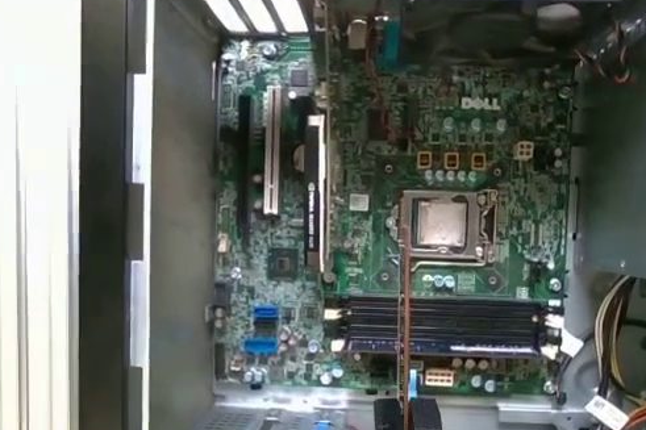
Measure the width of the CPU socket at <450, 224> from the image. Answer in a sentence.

Measured across, the CPU socket at <450, 224> comes to 6 cm.

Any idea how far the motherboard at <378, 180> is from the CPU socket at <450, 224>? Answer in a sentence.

The motherboard at <378, 180> and the CPU socket at <450, 224> sit about 6 cm from each other.

